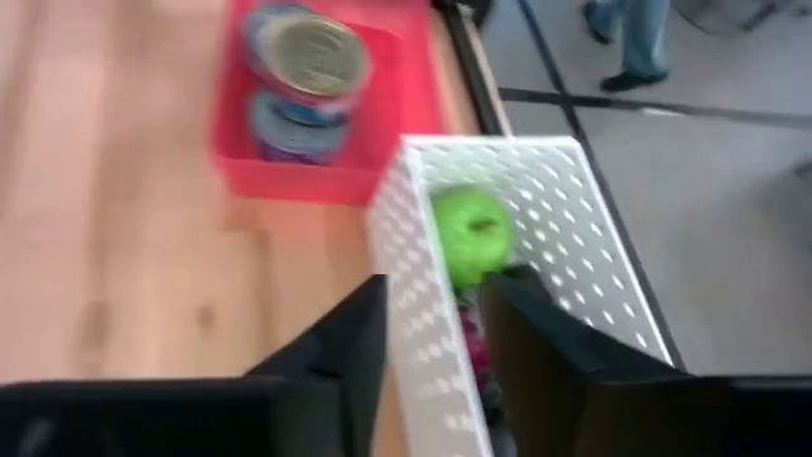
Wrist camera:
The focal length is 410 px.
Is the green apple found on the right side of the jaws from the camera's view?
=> yep
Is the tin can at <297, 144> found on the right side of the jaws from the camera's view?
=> nope
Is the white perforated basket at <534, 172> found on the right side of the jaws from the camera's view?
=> yep
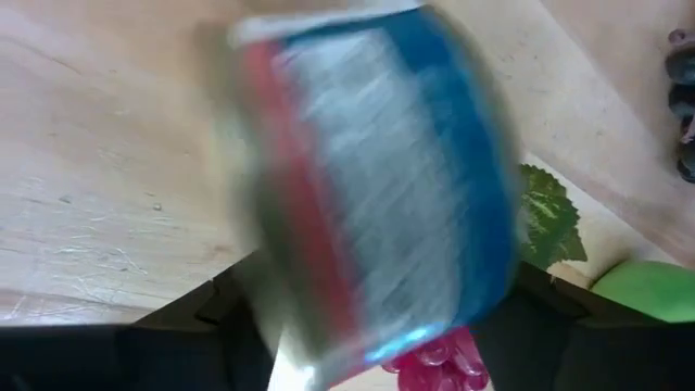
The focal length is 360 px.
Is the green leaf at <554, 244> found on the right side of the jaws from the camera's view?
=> yep
